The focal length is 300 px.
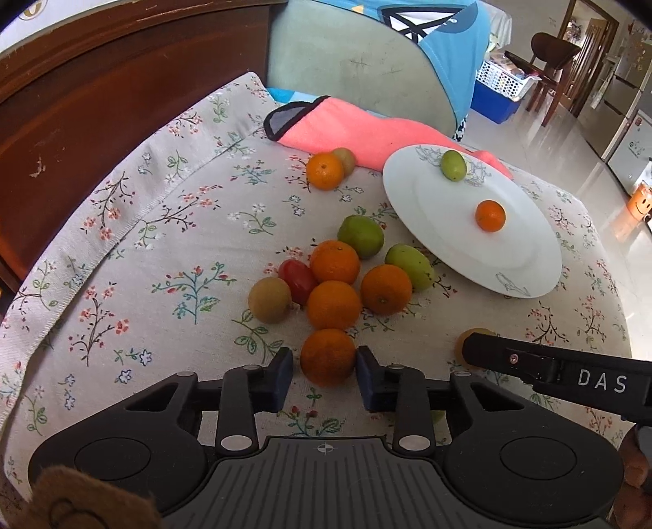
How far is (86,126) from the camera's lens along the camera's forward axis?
0.16 meters

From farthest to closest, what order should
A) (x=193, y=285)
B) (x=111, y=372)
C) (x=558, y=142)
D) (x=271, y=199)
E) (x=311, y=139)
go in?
(x=558, y=142), (x=311, y=139), (x=271, y=199), (x=193, y=285), (x=111, y=372)

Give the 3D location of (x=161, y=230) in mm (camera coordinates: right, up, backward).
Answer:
(-130, 40, -213)

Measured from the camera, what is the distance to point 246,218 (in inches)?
8.94

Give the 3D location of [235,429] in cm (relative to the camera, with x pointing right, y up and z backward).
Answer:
(-2.2, -3.6, -6.5)

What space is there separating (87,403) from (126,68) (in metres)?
0.26

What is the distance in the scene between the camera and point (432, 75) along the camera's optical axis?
1.109 ft

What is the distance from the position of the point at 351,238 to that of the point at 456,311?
92mm

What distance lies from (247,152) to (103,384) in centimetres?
25.1

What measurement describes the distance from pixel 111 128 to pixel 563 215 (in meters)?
0.55

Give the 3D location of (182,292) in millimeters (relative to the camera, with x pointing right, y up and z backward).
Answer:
(-95, -8, -184)

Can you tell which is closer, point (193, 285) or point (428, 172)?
point (193, 285)

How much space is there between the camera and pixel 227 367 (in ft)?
0.53

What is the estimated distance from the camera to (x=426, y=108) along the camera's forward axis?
1.255 ft

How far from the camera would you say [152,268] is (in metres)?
0.19

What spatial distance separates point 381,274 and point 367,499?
0.15 metres

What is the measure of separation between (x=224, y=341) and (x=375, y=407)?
0.11 m

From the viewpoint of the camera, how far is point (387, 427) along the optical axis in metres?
0.16

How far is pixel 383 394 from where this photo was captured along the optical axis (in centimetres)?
9.8

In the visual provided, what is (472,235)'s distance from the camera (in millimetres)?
250

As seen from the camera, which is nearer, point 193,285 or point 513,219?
point 193,285

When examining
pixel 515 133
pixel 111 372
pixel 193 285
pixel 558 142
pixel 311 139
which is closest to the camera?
pixel 111 372

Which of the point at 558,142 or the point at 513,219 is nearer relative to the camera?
the point at 513,219
